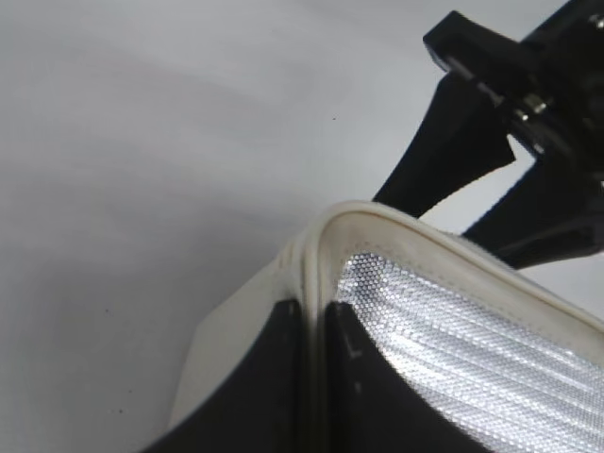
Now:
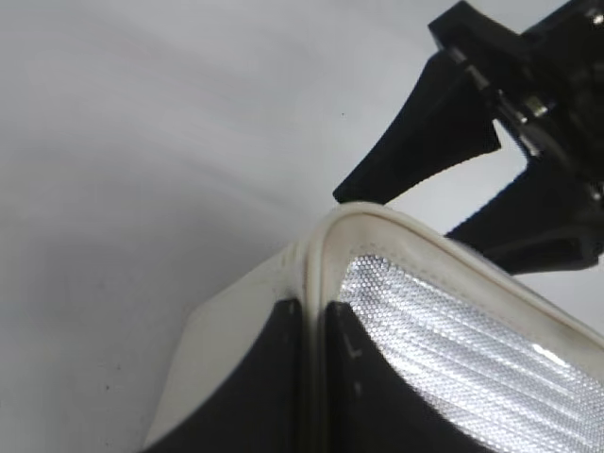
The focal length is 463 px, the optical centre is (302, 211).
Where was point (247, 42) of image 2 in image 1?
[236, 54]
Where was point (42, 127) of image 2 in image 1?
[38, 154]
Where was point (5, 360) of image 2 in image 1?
[14, 388]
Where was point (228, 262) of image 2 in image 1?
[231, 274]
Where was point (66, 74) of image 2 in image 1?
[59, 99]
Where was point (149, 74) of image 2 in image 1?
[141, 93]
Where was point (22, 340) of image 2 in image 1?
[29, 366]
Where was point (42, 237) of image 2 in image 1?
[44, 262]
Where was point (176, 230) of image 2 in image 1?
[176, 246]
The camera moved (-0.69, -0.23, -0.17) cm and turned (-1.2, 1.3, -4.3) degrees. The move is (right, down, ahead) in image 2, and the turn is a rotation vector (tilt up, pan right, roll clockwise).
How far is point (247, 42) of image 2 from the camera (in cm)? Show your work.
Match in image 1: (236, 54)
Lens distortion: small
Without the rotation = (236, 54) rotated by (1.2, -1.3, 4.3) degrees = (237, 38)
Parallax in x = 237 - 247 = -10 px
Pixels from centre = 237 - 302 = -65 px
Depth = (focal length * move right - pixels from centre * move ahead) / parallax = (463 * (-0.69) - (-65) * (-0.17)) / (-10) = (-319.47 - 11.05) / (-10) = -330.52 / (-10) = 33.1 cm
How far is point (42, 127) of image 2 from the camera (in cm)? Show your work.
Match in image 1: (38, 154)
Lens distortion: small
Without the rotation = (38, 154) rotated by (1.2, -1.3, 4.3) degrees = (29, 123)
Parallax in x = 29 - 42 = -13 px
Pixels from centre = 29 - 302 = -273 px
Depth = (focal length * move right - pixels from centre * move ahead) / parallax = (463 * (-0.69) - (-273) * (-0.17)) / (-13) = (-319.47 - 46.41) / (-13) = -365.88 / (-13) = 28.1 cm
